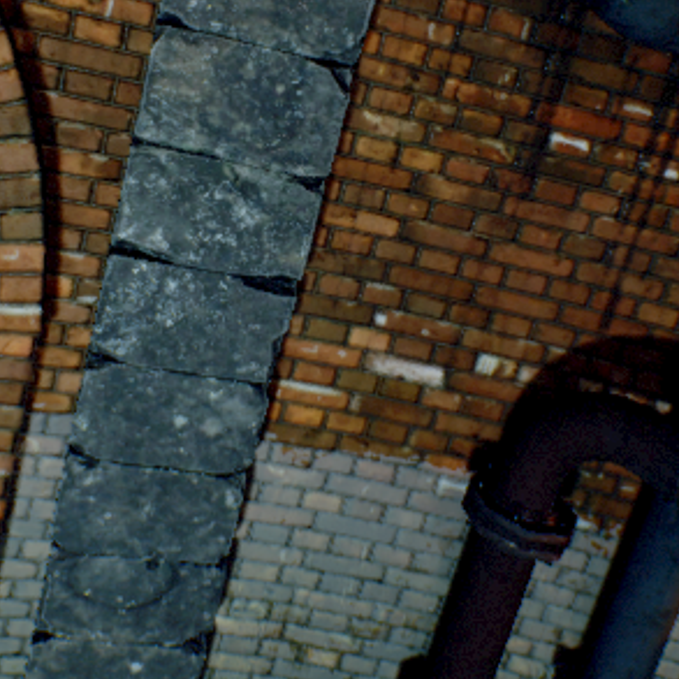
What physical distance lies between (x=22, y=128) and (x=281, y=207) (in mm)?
881

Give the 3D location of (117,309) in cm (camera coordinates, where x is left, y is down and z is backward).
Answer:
(76, -12, -251)

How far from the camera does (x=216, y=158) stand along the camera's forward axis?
92.8 inches

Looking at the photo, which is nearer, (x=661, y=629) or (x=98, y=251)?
(x=98, y=251)

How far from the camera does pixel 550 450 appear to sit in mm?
2740

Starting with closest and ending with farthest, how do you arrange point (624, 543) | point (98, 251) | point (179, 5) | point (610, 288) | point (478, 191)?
point (179, 5) < point (98, 251) < point (478, 191) < point (610, 288) < point (624, 543)

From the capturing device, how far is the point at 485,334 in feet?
9.93

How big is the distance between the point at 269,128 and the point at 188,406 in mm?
1044

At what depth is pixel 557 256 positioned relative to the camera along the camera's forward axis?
9.58 ft

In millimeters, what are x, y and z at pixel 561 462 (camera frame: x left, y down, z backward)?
(-745, 380, -2757)

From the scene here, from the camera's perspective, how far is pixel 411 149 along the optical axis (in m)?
2.68

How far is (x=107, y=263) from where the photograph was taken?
243 centimetres

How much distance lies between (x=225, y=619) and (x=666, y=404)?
6.60 feet

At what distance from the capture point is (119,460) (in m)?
2.76

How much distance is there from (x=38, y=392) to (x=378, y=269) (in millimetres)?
1352

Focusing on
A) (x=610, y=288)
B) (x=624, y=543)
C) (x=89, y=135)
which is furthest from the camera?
(x=624, y=543)

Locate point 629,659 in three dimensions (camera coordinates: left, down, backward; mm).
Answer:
(-1050, 1122, -3172)

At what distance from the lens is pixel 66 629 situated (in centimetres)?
302

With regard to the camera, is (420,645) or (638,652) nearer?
(638,652)

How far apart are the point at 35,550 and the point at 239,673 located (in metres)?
1.07

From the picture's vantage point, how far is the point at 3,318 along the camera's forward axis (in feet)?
8.04

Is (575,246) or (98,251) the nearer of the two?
(98,251)

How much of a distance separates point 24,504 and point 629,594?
2.30m
